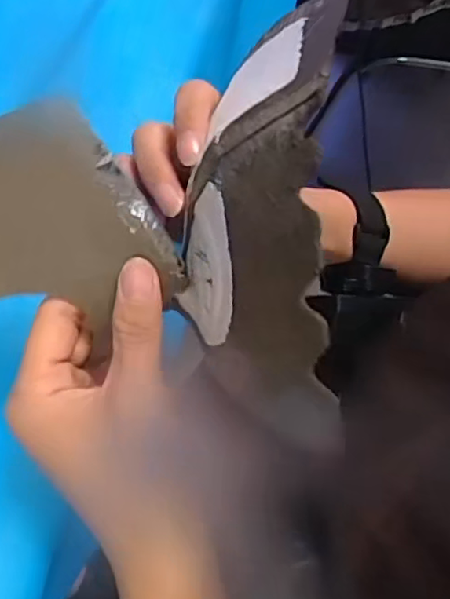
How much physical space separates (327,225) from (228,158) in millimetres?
149

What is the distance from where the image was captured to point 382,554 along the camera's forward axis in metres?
0.252

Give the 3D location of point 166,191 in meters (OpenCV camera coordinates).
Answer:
(-0.026, -0.047, 0.258)

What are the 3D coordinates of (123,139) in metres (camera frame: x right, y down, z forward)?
(-0.078, -0.123, 0.449)

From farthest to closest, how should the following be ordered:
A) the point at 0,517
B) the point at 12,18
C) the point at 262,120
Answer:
the point at 12,18
the point at 0,517
the point at 262,120

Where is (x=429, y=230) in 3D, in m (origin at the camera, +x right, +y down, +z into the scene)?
(0.130, -0.045, 0.396)

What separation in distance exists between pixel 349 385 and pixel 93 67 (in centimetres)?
33.3

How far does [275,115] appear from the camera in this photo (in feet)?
0.719

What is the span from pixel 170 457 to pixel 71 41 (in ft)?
1.292

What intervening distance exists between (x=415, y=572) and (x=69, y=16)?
0.488 metres

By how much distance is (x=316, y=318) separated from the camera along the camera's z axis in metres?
0.199

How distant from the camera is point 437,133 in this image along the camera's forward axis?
1480 millimetres

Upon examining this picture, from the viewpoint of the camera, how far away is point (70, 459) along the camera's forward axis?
23.9 centimetres

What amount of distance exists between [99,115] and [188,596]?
345 millimetres

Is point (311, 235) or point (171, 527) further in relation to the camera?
point (171, 527)

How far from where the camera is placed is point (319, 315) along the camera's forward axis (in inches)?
7.85

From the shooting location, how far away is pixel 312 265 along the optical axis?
7.83 inches

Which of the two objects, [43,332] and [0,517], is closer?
[43,332]

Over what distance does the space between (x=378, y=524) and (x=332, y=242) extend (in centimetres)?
16.7

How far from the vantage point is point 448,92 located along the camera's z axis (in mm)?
1403

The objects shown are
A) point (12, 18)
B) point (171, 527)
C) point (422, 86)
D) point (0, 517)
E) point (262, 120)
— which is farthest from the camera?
point (422, 86)

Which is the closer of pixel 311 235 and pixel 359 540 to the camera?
pixel 311 235

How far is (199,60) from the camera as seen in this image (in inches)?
19.73
